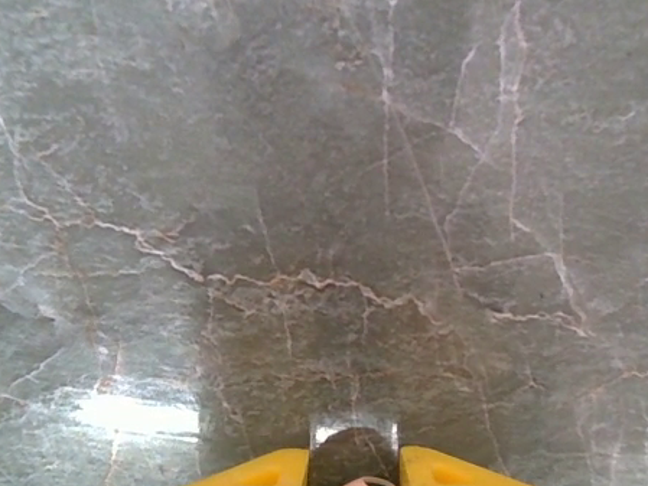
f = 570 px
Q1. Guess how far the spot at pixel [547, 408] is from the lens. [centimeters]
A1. 9

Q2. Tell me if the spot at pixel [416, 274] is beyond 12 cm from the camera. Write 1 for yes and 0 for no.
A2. 0

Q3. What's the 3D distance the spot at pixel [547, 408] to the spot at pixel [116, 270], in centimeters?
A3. 7

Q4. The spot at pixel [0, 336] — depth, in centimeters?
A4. 9

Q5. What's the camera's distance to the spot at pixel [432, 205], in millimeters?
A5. 79

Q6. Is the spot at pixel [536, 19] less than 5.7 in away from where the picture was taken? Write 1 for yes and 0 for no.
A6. 1

